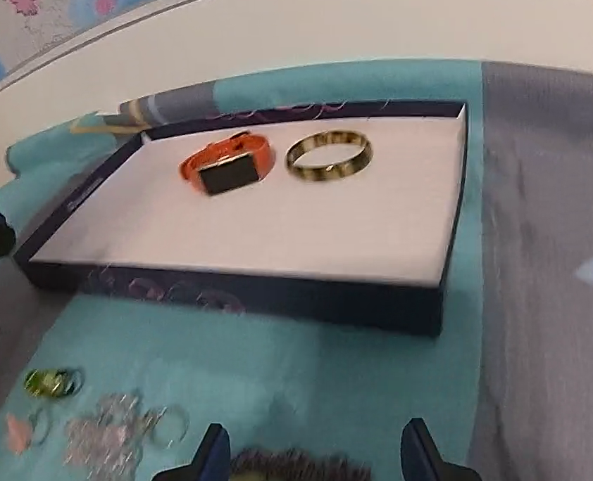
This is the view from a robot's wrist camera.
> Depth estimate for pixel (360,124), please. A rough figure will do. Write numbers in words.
thirty-two centimetres
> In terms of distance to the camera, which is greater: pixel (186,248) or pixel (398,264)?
pixel (186,248)
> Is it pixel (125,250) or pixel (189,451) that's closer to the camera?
pixel (189,451)
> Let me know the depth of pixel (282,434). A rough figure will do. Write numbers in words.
fifteen centimetres
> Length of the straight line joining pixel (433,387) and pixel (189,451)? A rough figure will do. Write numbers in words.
ten centimetres
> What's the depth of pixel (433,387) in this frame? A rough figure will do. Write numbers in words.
fifteen centimetres
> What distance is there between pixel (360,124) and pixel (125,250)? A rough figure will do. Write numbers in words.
nineteen centimetres
